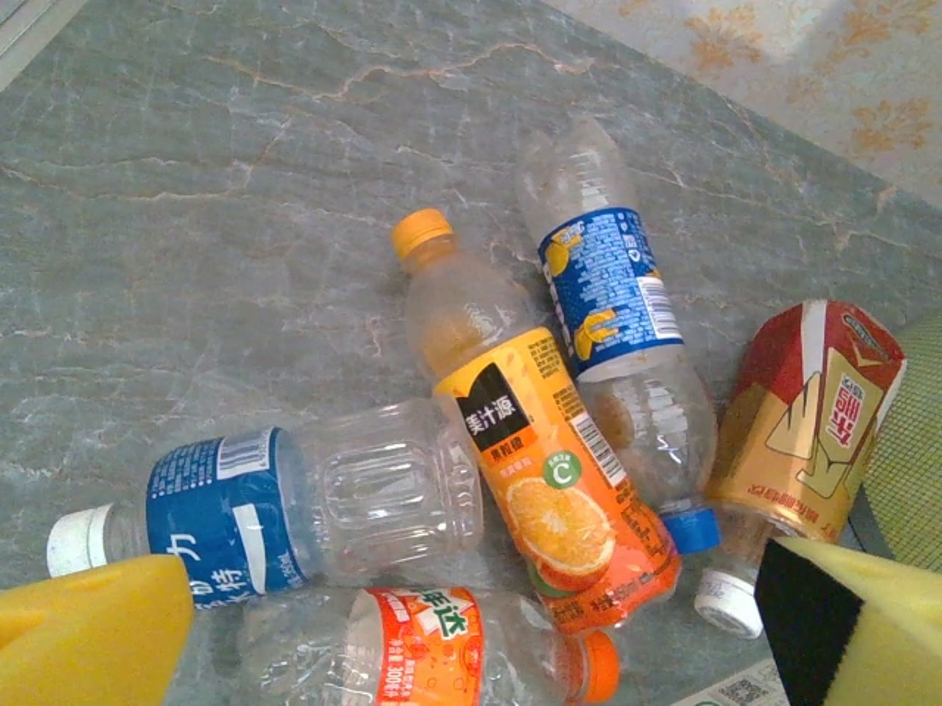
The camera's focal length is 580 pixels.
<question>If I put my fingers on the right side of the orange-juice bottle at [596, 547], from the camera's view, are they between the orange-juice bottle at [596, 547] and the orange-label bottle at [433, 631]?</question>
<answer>no</answer>
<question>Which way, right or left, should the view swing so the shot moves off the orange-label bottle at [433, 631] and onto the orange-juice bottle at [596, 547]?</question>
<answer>right</answer>
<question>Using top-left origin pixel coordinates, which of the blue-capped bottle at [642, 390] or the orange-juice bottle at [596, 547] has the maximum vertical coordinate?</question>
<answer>the orange-juice bottle</answer>
